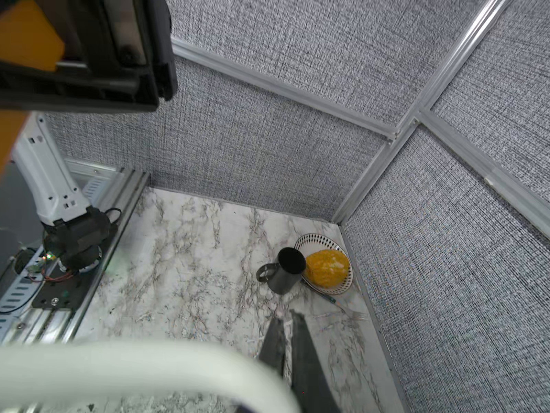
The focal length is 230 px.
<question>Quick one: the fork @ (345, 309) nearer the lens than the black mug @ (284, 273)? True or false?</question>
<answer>False.</answer>
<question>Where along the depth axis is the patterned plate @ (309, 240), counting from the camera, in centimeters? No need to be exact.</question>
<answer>~79 cm.</answer>
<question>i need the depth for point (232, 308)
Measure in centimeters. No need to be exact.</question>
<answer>~57 cm.</answer>
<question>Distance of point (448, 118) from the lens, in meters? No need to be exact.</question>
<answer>~0.61 m.</answer>
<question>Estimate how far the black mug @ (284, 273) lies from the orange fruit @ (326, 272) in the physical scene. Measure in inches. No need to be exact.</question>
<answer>~6 in.</answer>
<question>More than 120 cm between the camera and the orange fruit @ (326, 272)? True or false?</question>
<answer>False.</answer>
